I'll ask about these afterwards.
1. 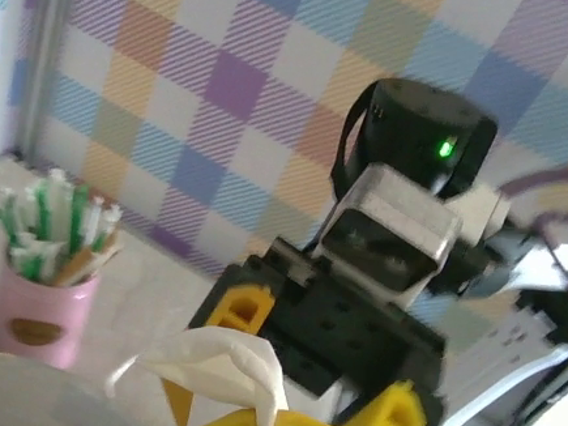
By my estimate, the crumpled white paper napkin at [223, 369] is 9 centimetres from the camera.
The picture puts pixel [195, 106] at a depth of 87 centimetres.
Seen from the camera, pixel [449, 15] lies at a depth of 72 centimetres.
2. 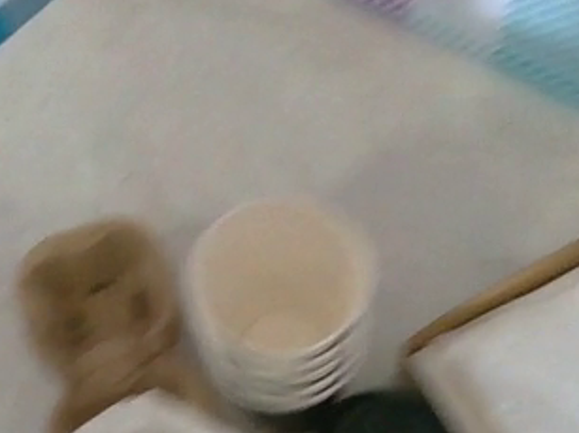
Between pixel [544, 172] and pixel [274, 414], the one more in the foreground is pixel [274, 414].
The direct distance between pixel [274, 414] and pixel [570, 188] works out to 30 centimetres.
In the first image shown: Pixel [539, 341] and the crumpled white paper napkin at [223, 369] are 50 centimetres apart.
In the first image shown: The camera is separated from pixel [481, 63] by 74 centimetres.
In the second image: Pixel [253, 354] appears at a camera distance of 34 centimetres.
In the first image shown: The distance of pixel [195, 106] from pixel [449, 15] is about 41 centimetres.
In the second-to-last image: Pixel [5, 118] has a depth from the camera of 91 centimetres.
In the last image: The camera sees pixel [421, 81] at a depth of 66 centimetres.
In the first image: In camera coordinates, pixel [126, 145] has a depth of 93 centimetres.
